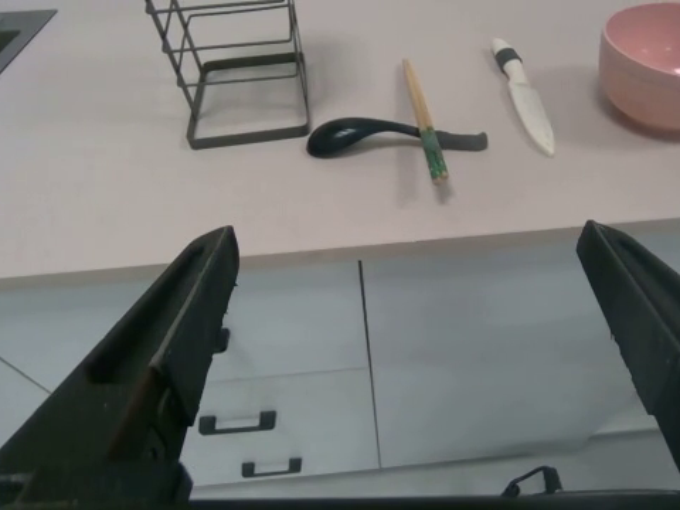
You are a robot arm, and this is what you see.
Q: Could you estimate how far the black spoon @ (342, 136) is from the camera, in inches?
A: The camera is 16.5 in from the black spoon @ (342, 136).
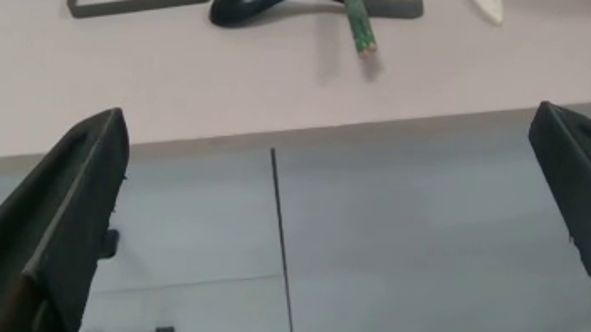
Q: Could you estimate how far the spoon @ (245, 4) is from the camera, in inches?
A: The camera is 16.2 in from the spoon @ (245, 4).
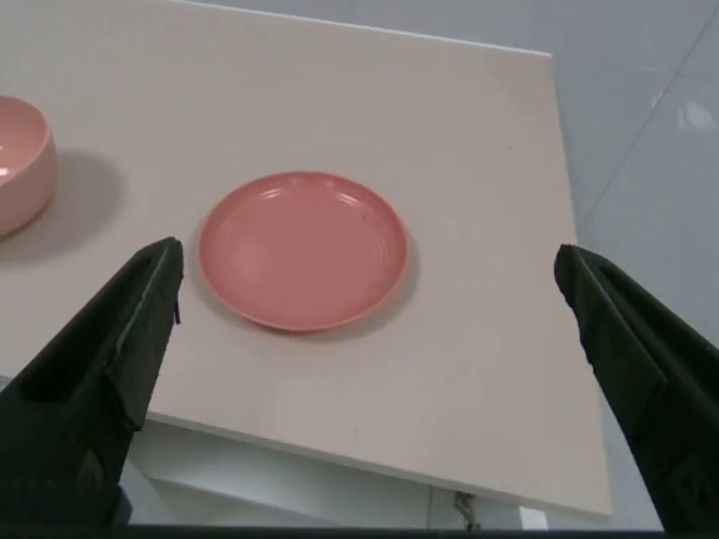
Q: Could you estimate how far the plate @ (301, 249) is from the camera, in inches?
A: The camera is 17.8 in from the plate @ (301, 249).
